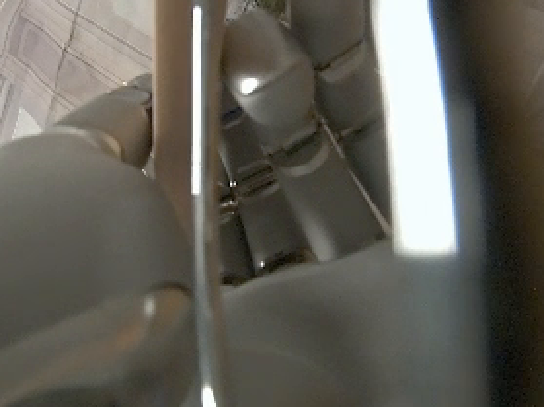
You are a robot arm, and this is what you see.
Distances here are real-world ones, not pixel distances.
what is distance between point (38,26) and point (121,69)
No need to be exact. 7 inches
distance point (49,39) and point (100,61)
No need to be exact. 4 inches
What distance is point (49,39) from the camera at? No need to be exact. 23 inches
